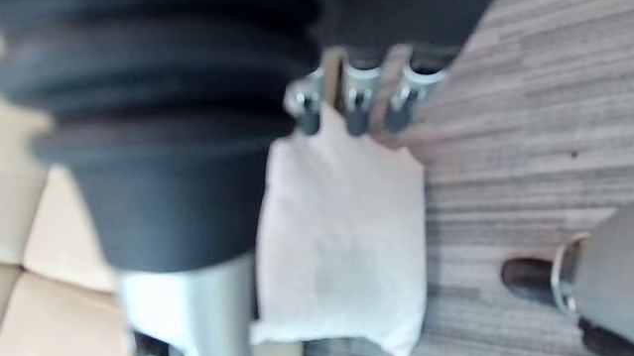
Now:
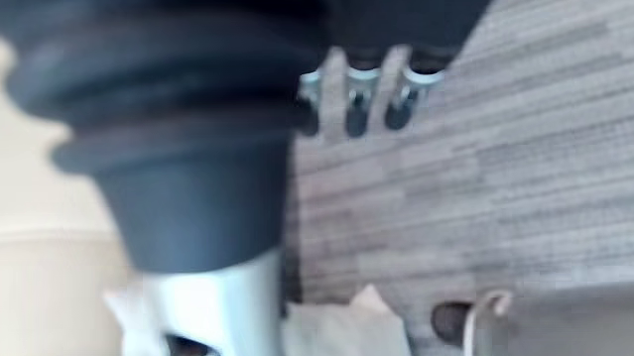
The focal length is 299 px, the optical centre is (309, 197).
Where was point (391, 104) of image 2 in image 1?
on the gripper
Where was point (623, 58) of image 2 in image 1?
hidden
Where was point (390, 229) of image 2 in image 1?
hidden
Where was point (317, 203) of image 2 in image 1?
hidden
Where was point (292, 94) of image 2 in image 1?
on the gripper
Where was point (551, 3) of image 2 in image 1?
out of view
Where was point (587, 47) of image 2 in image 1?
out of view
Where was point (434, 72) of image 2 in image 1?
on the gripper
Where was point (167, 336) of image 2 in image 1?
on the gripper
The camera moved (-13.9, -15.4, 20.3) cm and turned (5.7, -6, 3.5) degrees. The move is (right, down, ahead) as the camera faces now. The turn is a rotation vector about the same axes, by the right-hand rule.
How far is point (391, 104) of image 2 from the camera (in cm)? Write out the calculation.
Match in image 1: it moves with the camera, so can't triangulate
Estimated depth ≈ 13.7 cm
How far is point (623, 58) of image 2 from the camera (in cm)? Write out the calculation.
Match in image 1: hidden, so can't triangulate
Estimated depth ≈ 46.8 cm
